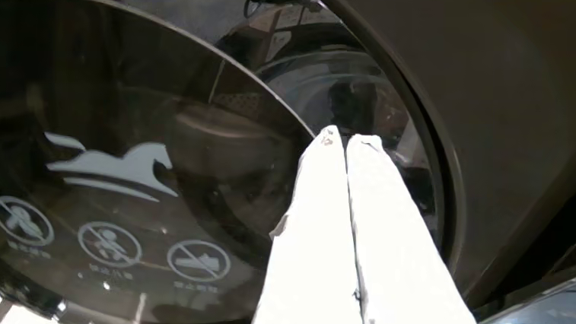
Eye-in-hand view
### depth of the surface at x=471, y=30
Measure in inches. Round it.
10 in

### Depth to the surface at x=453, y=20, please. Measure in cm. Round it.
25 cm

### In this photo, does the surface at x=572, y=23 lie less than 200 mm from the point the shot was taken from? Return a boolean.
false

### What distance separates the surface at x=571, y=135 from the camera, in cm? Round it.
30 cm

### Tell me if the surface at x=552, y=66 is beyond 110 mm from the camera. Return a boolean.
true

